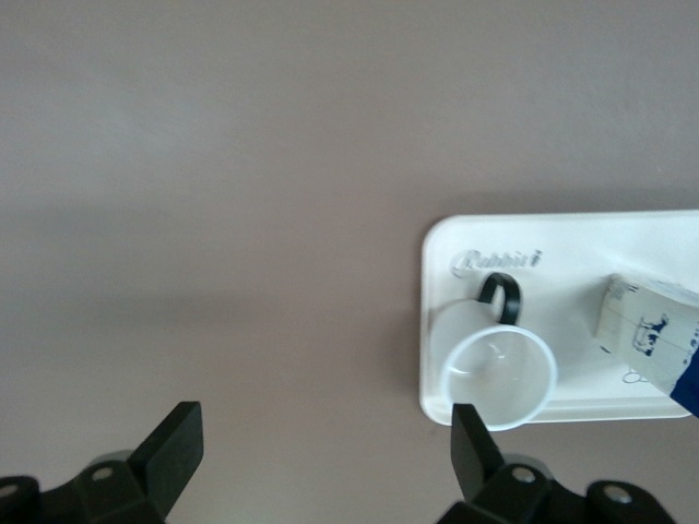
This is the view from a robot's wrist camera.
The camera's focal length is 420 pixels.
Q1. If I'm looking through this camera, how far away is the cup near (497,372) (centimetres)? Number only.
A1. 43

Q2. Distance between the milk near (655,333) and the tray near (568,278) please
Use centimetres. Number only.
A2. 9

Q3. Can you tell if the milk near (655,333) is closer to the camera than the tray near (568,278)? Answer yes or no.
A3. Yes

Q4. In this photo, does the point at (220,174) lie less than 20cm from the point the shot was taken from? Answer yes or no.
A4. No

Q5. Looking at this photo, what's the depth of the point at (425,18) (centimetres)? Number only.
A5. 36

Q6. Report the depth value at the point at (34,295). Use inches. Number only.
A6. 16

